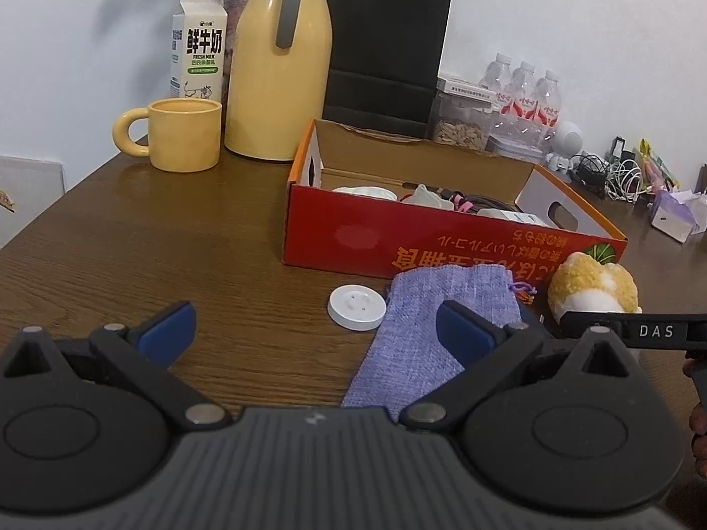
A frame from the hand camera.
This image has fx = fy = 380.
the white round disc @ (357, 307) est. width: 4cm
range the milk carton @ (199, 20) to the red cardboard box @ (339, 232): 43cm
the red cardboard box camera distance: 28cm
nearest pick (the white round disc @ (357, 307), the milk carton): the white round disc
